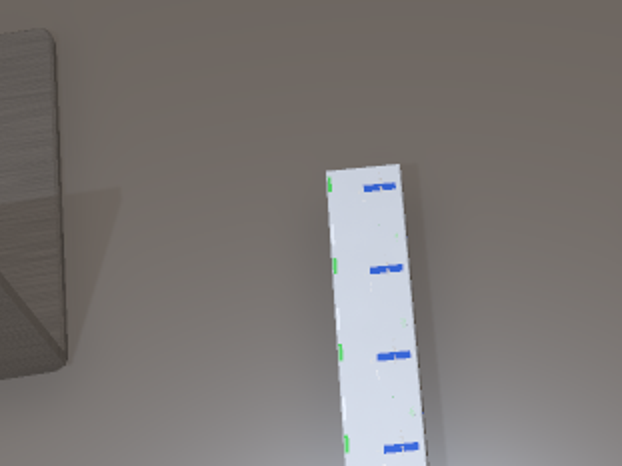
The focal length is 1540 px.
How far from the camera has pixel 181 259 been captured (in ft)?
3.082

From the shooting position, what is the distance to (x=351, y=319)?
862 mm

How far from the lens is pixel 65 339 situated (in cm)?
91.3

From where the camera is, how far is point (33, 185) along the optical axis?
0.963m

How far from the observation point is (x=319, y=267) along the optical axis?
926 millimetres

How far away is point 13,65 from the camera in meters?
1.009
